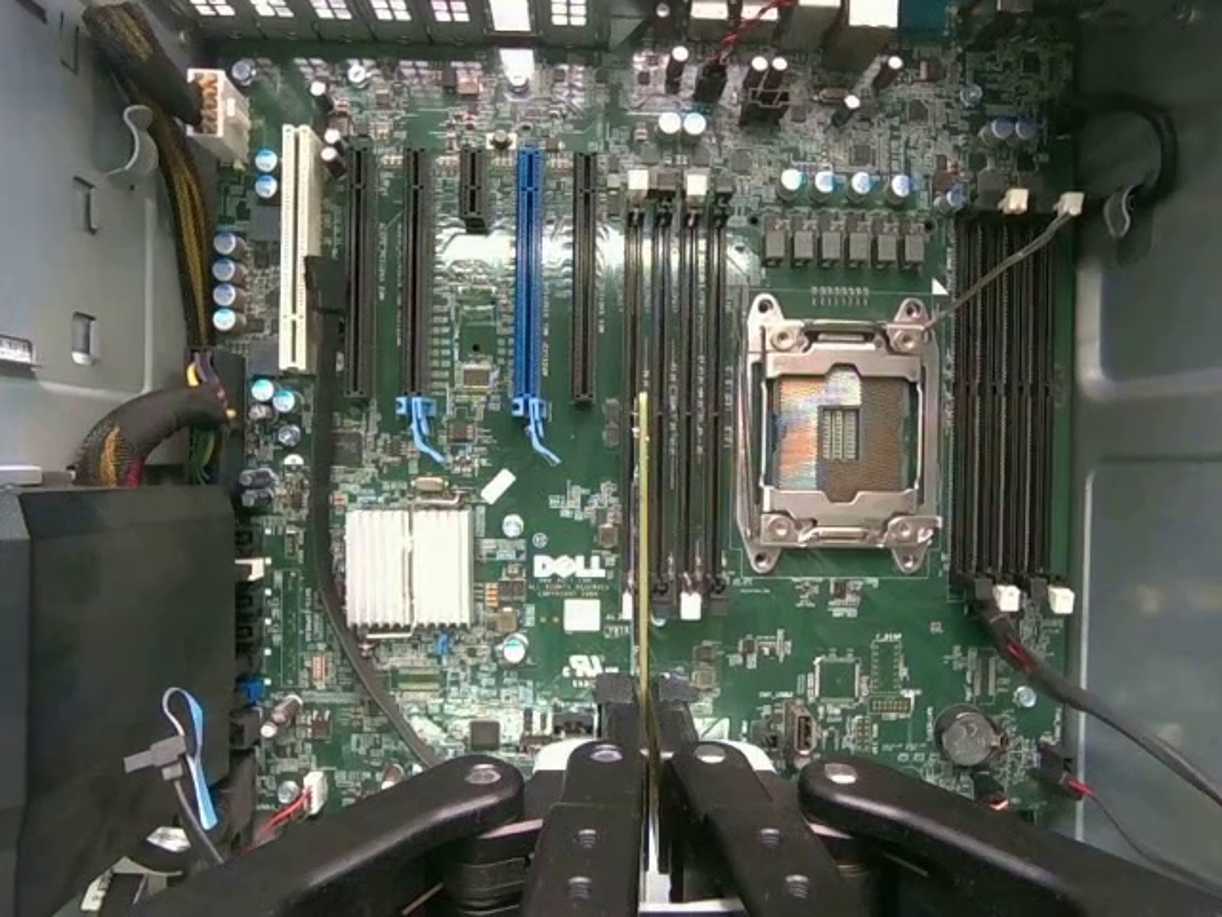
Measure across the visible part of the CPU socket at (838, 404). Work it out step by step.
Actual size: about 8.4 cm
Endpoints: (838, 321), (838, 547)
Size in pixels = 547 - 321 = 226 px
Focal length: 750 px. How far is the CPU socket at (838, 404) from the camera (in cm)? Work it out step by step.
Distance = focal length * actual size / size in pixels = 750 * 8.4 / 226 = 27.9 cm
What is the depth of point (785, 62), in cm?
27.0
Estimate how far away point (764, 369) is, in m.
0.278
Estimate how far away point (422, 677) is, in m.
0.278
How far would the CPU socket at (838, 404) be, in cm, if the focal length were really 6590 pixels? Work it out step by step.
Distance = focal length * actual size / size in pixels = 6590 * 8.4 / 226 = 244.9 cm
